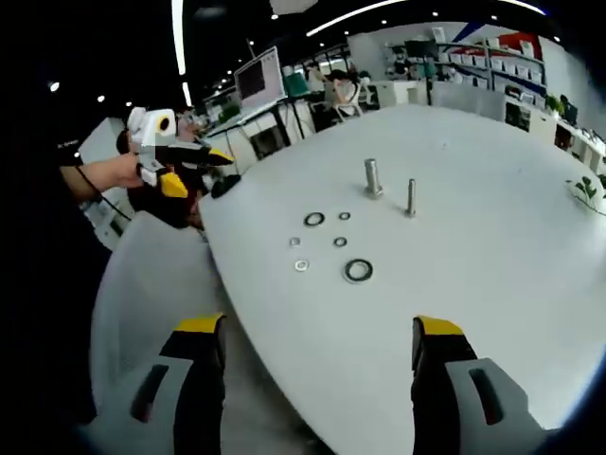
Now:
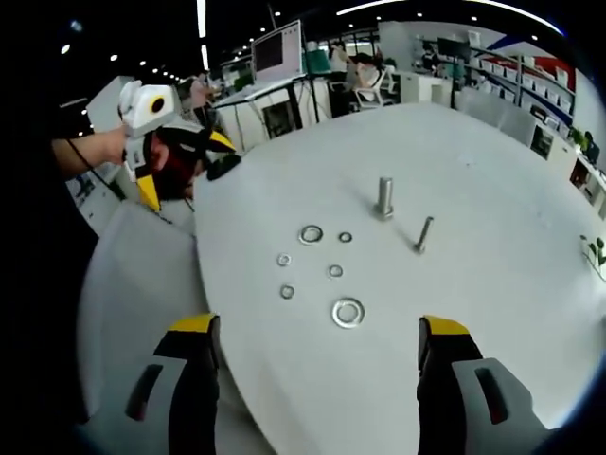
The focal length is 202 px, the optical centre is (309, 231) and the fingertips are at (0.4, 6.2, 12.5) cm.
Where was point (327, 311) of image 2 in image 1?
[338, 273]
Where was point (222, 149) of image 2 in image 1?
[222, 162]
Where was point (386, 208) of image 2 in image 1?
[376, 187]
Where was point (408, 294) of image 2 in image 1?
[407, 253]
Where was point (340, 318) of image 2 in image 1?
[351, 276]
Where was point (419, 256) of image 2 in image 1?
[411, 219]
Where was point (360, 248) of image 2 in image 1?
[359, 223]
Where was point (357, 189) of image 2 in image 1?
[349, 179]
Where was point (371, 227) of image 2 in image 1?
[365, 205]
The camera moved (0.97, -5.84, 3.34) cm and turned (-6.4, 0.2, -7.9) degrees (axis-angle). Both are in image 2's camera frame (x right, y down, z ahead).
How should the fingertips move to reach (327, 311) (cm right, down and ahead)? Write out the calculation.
In image 1: (338, 273)
Lens distortion: small
With the camera's turn undone = (338, 273) rotated by (6.4, -0.2, 7.9) degrees = (332, 253)
Disparity in y = 253 − 311 = -58 px
Pixels from centre = 253 − 231 = 22 px
Depth = (focal length × move down − pixels from centre × move ahead) ÷ disparity = (202 × (-5.84) − 22 × 3.34) ÷ (-58) = (-1179.68 − 73.48) ÷ (-58) = -1253.16 ÷ (-58) = 21.6 cm
Right of the camera ≈ 2.0 cm
Down from the camera ≈ 9.0 cm
From the fingertips = (right, down, depth) − fingertips = (2.0, 9.0, 21.6) − (0.4, 6.2, 12.5) = (1.6, 2.8, 9.1) cm
Is that point where the fingertips would close? no
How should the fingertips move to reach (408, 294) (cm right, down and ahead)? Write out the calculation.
In image 1: (407, 253)
Lens distortion: too large to triangulate
Depth ≈ 20.2 cm
Right of the camera ≈ 11.2 cm
Down from the camera ≈ 7.1 cm
From the fingertips = (right, down, depth) − fingertips = (11.2, 7.1, 20.2) − (0.4, 6.2, 12.5) = (10.8, 0.9, 7.7) cm
Is that point where the fingertips would close? no
